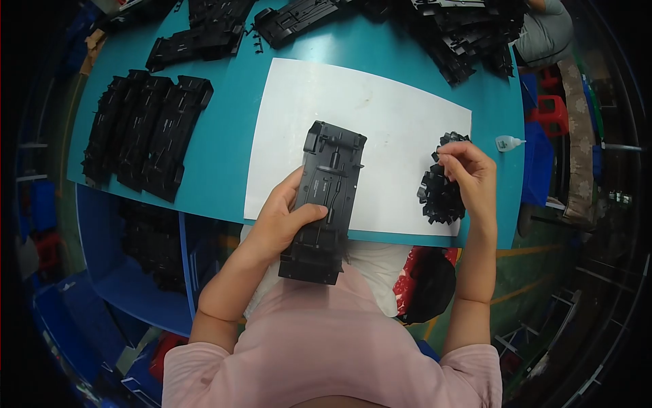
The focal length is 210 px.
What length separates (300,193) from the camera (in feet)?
0.771

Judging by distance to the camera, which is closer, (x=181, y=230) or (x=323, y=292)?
(x=323, y=292)

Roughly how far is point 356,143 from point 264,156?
0.126 meters

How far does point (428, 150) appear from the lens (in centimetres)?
32.7

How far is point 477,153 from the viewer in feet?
0.732

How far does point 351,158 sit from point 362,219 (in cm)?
10.1

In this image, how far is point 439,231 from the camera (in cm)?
34.2

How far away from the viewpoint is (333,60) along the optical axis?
283 mm

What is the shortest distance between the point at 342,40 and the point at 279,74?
0.417ft

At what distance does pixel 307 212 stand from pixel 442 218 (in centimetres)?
25.5

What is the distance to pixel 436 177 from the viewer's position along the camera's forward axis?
0.321 metres

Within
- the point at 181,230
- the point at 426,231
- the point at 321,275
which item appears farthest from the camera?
the point at 181,230

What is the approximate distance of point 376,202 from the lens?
315 mm

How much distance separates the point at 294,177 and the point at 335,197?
0.053 meters

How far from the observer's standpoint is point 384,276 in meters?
0.429

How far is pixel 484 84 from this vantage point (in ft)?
1.097

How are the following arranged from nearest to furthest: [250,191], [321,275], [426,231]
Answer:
[321,275] → [250,191] → [426,231]

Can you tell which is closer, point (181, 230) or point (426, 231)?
point (426, 231)

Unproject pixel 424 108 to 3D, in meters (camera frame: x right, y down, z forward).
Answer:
(0.156, -0.160, 0.318)

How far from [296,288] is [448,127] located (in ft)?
1.331

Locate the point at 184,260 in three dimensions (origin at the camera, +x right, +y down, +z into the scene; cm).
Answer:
(-36.9, 14.8, 40.1)

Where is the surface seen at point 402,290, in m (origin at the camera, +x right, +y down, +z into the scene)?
(0.228, 0.307, 0.641)
